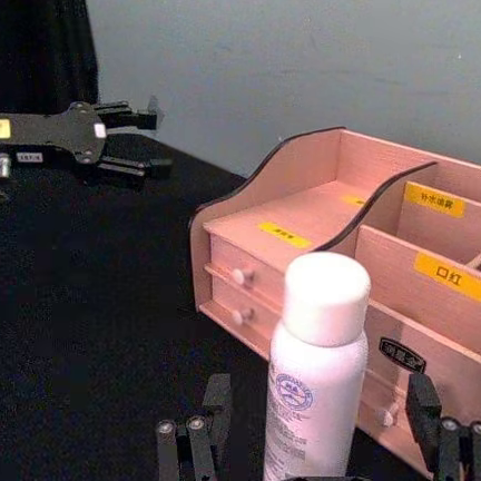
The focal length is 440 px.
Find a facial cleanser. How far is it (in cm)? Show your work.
Position in the image: (313, 372)
Endpoints: (270, 365), (364, 372)
Apparent size = sqrt((364 - 270)**2 + (372 - 365)**2) = 94 px
Physical size ~ 4.1 cm
Depth = focal length * physical size / apparent size = 440 * 4.1 / 94 = 19.2 cm
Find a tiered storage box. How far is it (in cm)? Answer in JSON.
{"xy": [313, 222], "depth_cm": 37.1}
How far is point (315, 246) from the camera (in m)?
0.33
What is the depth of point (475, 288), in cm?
27.1
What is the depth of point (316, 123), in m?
0.57
